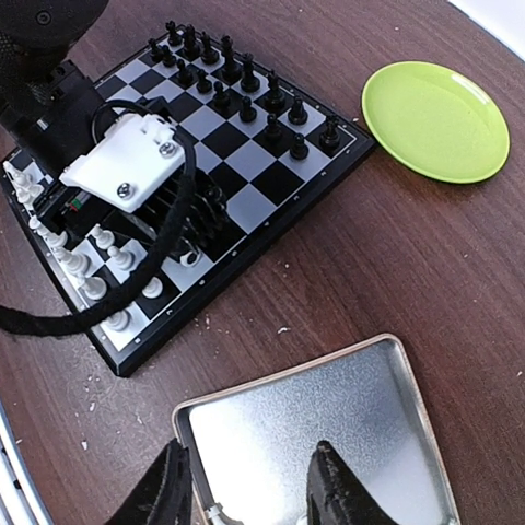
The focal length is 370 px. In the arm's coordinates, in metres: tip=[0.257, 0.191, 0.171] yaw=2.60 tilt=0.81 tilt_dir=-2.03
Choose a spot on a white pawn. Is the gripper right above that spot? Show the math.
White pawn: pixel (123, 257)
Where the gripper would land: (268, 427)
Error right in the image ≈ -0.107 m
Error up in the image ≈ 0.124 m
Image right, in the arm's axes = (cos(yaw), sin(yaw)) = (cos(2.60), sin(2.60)) = (-0.857, 0.516)
Image up, in the arm's axes = (-sin(yaw), cos(yaw)) = (-0.516, -0.857)
Move = error right × image right + error up × image up = -0.107 × (-0.857, 0.516) + 0.124 × (-0.516, -0.857) = (0.028, -0.161) m
New position = tip + move = (0.257, 0.191) + (0.028, -0.161) = (0.285, 0.030) m
Distance to move = √(0.028² + (-0.161)²) = 0.163 m
Lined up (within 0.02 m)? 0.163 ≥ 0.02, so no
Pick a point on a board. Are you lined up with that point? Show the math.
Board: pixel (269, 186)
Where the gripper would land: (268, 427)
Error right in the image ≈ 0.007 m
Error up in the image ≈ 0.179 m
Image right, in the arm's axes = (cos(yaw), sin(yaw)) = (cos(2.60), sin(2.60)) = (-0.857, 0.516)
Image up, in the arm's axes = (-sin(yaw), cos(yaw)) = (-0.516, -0.857)
Move = error right × image right + error up × image up = 0.007 × (-0.857, 0.516) + 0.179 × (-0.516, -0.857) = (-0.098, -0.150) m
New position = tip + move = (0.257, 0.191) + (-0.098, -0.150) = (0.159, 0.041) m
Distance to move = √((-0.098)² + (-0.150)²) = 0.179 m
Lined up (within 0.02 m)? 0.179 ≥ 0.02, so no
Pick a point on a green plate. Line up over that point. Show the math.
Green plate: pixel (429, 115)
Where the gripper would land: (268, 427)
Error right in the image ≈ 0.166 m
Error up in the image ≈ 0.261 m
Image right, in the arm's axes = (cos(yaw), sin(yaw)) = (cos(2.60), sin(2.60)) = (-0.857, 0.516)
Image up, in the arm's axes = (-sin(yaw), cos(yaw)) = (-0.516, -0.857)
Move = error right × image right + error up × image up = 0.166 × (-0.857, 0.516) + 0.261 × (-0.516, -0.857) = (-0.277, -0.138) m
New position = tip + move = (0.257, 0.191) + (-0.277, -0.138) = (-0.020, 0.053) m
Distance to move = √((-0.277)² + (-0.138)²) = 0.309 m
Lined up to begin with (within 0.02 m)? 0.309 ≥ 0.02, so no
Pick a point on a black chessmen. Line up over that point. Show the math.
Black chessmen: pixel (249, 82)
Where the gripper would land: (268, 427)
Error right in the image ≈ -0.006 m
Error up in the image ≈ 0.293 m
Image right, in the arm's axes = (cos(yaw), sin(yaw)) = (cos(2.60), sin(2.60)) = (-0.857, 0.516)
Image up, in the arm's axes = (-sin(yaw), cos(yaw)) = (-0.516, -0.857)
Move = error right × image right + error up × image up = -0.006 × (-0.857, 0.516) + 0.293 × (-0.516, -0.857) = (-0.146, -0.254) m
New position = tip + move = (0.257, 0.191) + (-0.146, -0.254) = (0.111, -0.063) m
Distance to move = √((-0.146)² + (-0.254)²) = 0.293 m
Lined up to begin with (within 0.02 m)? 0.293 ≥ 0.02, so no
